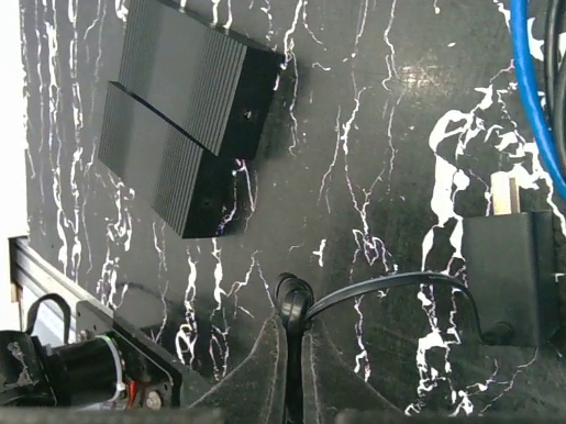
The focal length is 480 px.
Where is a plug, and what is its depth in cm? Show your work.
Position in the image: (507, 236)
Edge pixels: (466, 263), (553, 257)
Size in pixels = sqrt((553 - 466)^2 + (263 - 257)^2) = 87 px
Actual size: about 3.3 cm
Distance from the camera = focal length * actual size / size in pixels = 480 * 3.3 / 87 = 18.2 cm
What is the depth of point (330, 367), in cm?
10.2
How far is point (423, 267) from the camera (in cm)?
23.2
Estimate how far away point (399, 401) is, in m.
0.25
